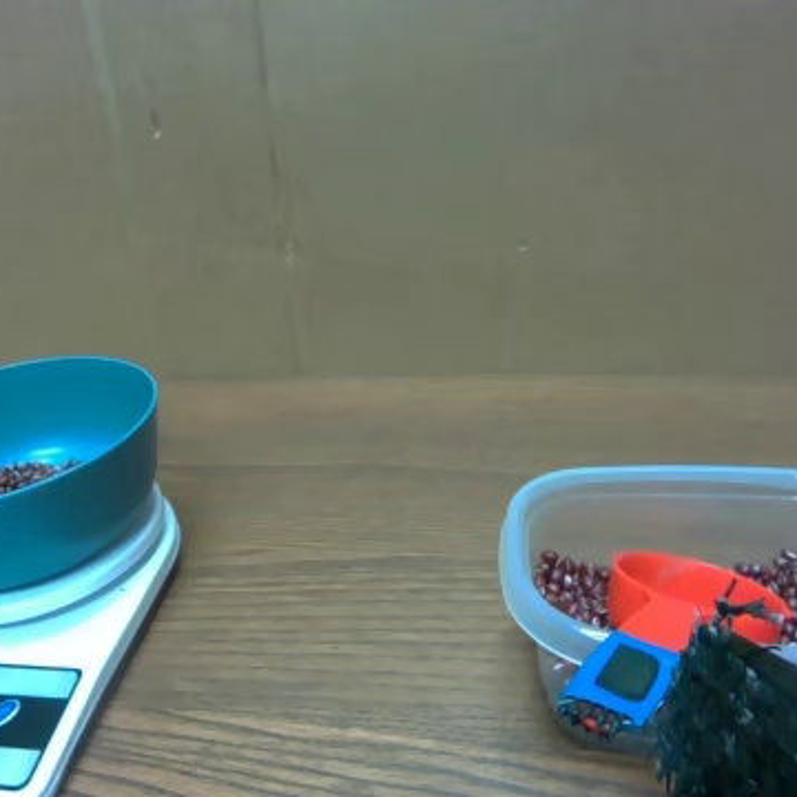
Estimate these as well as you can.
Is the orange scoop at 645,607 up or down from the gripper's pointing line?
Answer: down
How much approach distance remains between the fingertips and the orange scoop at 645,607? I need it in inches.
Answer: approximately 5.0 in
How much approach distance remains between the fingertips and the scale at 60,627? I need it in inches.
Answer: approximately 7.8 in
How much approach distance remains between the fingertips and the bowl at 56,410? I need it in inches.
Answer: approximately 13.4 in
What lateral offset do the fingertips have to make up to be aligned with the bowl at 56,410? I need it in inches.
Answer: left 7.0 in
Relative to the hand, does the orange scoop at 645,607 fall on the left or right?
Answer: right
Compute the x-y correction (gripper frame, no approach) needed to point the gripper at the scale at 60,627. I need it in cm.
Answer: left 13.4 cm and down 17.6 cm
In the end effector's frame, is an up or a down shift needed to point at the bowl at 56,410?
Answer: down
